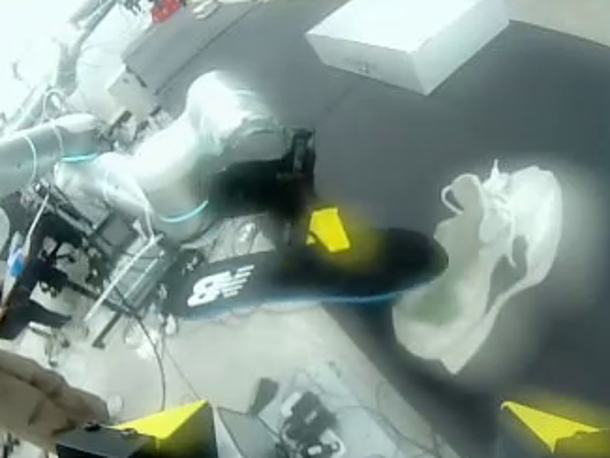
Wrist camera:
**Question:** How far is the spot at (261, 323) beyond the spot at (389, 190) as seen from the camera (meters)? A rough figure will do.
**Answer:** By about 1.0 metres.

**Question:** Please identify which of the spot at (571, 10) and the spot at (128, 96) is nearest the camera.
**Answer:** The spot at (571, 10), it seems.

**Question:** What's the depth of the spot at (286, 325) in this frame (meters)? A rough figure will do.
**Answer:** 1.6 metres, roughly.

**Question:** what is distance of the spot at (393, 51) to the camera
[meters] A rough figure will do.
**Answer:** Somewhere near 0.7 metres.

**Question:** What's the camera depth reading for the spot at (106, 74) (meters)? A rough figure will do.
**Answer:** It's about 3.8 metres away.

